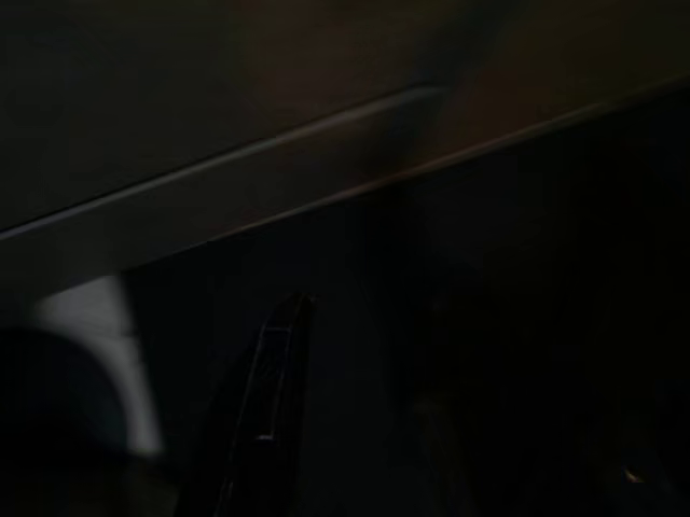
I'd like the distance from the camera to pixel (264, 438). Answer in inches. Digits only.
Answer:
2.9
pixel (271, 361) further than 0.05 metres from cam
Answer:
Yes.
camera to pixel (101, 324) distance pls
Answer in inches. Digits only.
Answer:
26.7
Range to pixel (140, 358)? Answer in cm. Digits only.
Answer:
67.3
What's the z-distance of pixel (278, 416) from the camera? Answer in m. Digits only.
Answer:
0.076
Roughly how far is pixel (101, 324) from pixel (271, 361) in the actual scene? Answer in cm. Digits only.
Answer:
70.6
